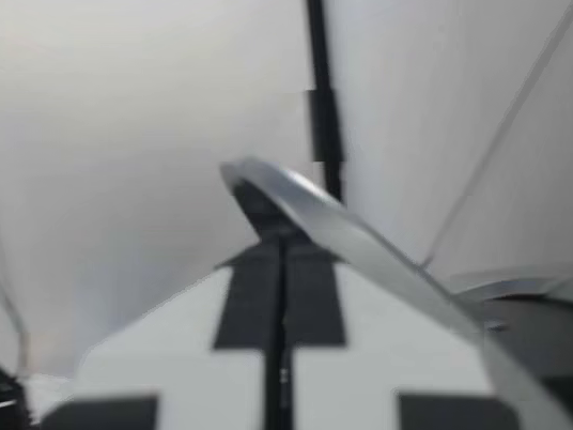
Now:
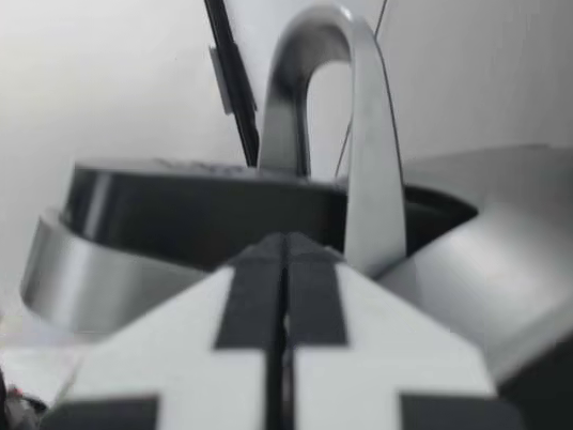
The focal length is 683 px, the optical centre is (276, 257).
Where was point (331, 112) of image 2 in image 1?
[435, 176]
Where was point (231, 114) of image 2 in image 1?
[317, 162]
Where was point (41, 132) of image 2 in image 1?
[111, 156]
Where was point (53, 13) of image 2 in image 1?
[143, 34]
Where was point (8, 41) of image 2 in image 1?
[90, 57]
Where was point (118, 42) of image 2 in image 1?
[206, 72]
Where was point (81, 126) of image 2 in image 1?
[154, 156]
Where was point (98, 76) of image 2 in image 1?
[180, 105]
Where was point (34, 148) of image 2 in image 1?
[102, 172]
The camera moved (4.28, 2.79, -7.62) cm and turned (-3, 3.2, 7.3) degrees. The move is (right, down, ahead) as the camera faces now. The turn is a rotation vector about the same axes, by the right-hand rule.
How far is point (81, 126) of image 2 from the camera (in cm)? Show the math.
Match in image 1: (154, 156)
Lens distortion: small
Corrected for the turn = (154, 156) rotated by (3, -3.2, -7.3) degrees = (99, 137)
Shift in x = 99 - 81 = 18 px
Pixels from centre = 99 - 276 = -177 px
Depth = (focal length * move right - pixels from centre * move ahead) / shift = (683 * 4.28 - (-177) * (-7.62)) / 18 = (2923.24 - 1348.74) / 18 = 1574.5 / 18 = 87.5 cm
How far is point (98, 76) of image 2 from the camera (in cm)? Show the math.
Match in image 1: (180, 105)
Lens distortion: small
Corrected for the turn = (180, 105) rotated by (3, -3.2, -7.3) degrees = (118, 82)
Shift in x = 118 - 98 = 20 px
Pixels from centre = 118 - 276 = -158 px
Depth = (focal length * move right - pixels from centre * move ahead) / shift = (683 * 4.28 - (-158) * (-7.62)) / 20 = (2923.24 - 1203.96) / 20 = 1719.28 / 20 = 86.0 cm
